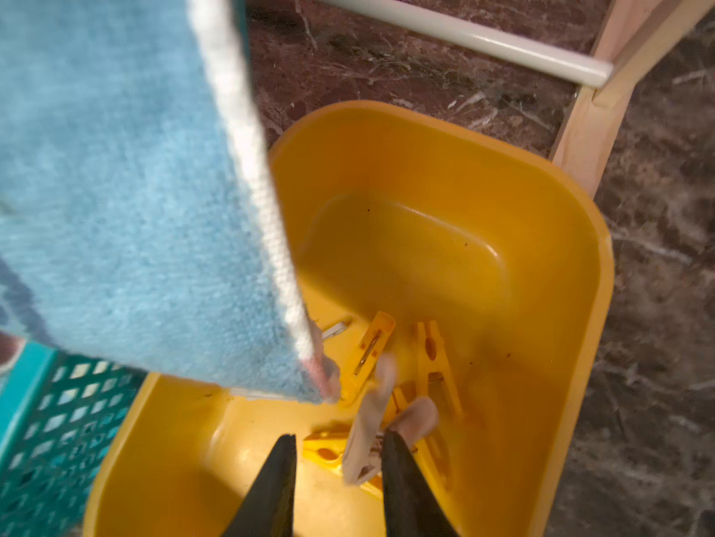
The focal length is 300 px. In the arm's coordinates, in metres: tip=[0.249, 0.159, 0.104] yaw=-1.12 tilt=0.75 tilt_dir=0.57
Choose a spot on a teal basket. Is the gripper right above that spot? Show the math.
Teal basket: at (18, 491)
Where the gripper would land: (352, 412)
Offset right in the picture ≈ -0.116 m
Offset up in the picture ≈ -0.018 m
Picture right, in the arm's axes = (cos(yaw), sin(yaw)) = (cos(-1.12), sin(-1.12)) = (0.436, -0.900)
Picture up, in the arm's axes = (-sin(yaw), cos(yaw)) = (0.900, 0.436)
Move = offset right * picture right + offset up * picture up = -0.116 * (0.436, -0.900) + (-0.018) * (0.900, 0.436) = (-0.067, 0.097) m
Goal = tip + move = (0.249, 0.159) + (-0.067, 0.097) = (0.182, 0.256) m
Distance to move = sqrt((-0.067)^2 + 0.097^2) = 0.118 m
Lined up (within 0.02 m)? 0.118 >= 0.02, so no
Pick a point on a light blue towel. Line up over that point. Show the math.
Light blue towel: at (96, 224)
Where the gripper would land: (352, 412)
Offset right in the picture ≈ -0.037 m
Offset up in the picture ≈ 0.045 m
Picture right, in the arm's axes = (cos(yaw), sin(yaw)) = (cos(-1.12), sin(-1.12)) = (0.436, -0.900)
Picture up, in the arm's axes = (-sin(yaw), cos(yaw)) = (0.900, 0.436)
Move = offset right * picture right + offset up * picture up = -0.037 * (0.436, -0.900) + 0.045 * (0.900, 0.436) = (0.024, 0.053) m
Goal = tip + move = (0.249, 0.159) + (0.024, 0.053) = (0.273, 0.212) m
Distance to move = sqrt(0.024^2 + 0.053^2) = 0.058 m
Lined up to begin with (within 0.02 m)? 0.058 >= 0.02, so no
